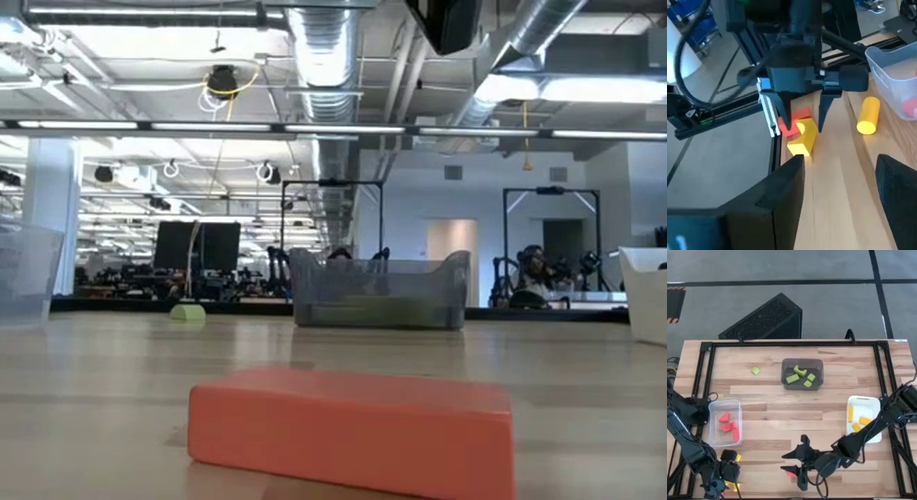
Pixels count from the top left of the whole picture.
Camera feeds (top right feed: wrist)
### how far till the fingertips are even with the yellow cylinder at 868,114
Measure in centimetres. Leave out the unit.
24.2

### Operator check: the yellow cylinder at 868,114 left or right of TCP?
right

